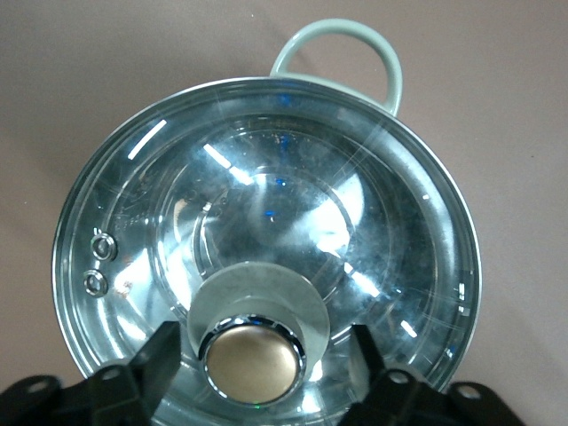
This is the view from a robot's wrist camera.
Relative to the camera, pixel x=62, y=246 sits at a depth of 0.186 meters.
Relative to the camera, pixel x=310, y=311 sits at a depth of 0.161 meters.
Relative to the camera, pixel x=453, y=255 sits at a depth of 0.190 meters.
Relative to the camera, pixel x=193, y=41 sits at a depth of 0.285 meters.
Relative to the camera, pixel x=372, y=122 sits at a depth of 0.172 meters.
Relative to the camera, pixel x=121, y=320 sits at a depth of 0.207 meters.
